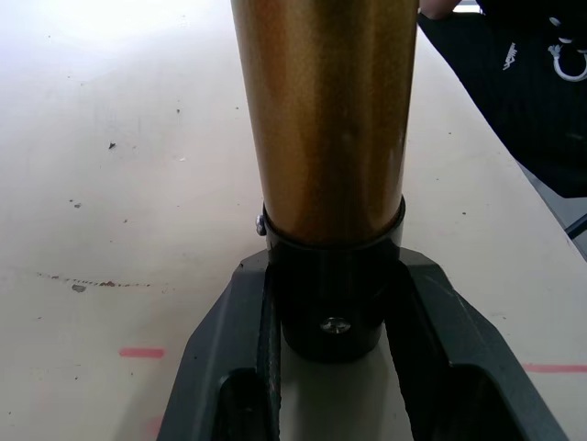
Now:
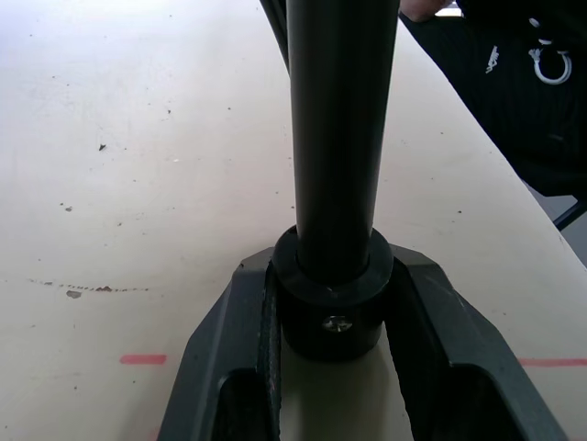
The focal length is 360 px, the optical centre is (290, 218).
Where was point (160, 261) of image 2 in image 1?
[163, 258]
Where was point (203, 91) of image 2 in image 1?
[212, 91]
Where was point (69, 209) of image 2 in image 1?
[78, 205]
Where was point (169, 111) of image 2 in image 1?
[178, 110]
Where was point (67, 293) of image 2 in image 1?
[72, 287]
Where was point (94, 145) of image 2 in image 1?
[104, 143]
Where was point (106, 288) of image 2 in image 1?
[110, 283]
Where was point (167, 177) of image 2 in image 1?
[173, 176]
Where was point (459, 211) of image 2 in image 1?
[464, 213]
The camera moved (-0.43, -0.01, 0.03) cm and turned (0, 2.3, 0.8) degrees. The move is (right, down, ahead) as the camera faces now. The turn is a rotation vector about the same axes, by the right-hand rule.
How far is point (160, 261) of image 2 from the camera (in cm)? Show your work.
In image 1: (163, 258)
Lens distortion: small
With the camera's turn undone = (163, 258) rotated by (0, -2.3, -0.8) degrees = (147, 261)
Shift in x = 147 - 160 = -13 px
Pixels from centre = 147 - 290 = -143 px
Depth = (focal length * move right - pixels from centre * move ahead) / shift = (360 * (-0.43) - (-143) * 0.03) / (-13) = (-154.8 - (-4.29)) / (-13) = -150.51 / (-13) = 11.6 cm
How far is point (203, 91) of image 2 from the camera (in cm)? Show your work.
In image 1: (212, 91)
Lens distortion: small
With the camera's turn undone = (212, 91) rotated by (0, -2.3, -0.8) degrees = (195, 91)
Shift in x = 195 - 203 = -8 px, too small to triangulate
Estimated depth ≈ 19.4 cm
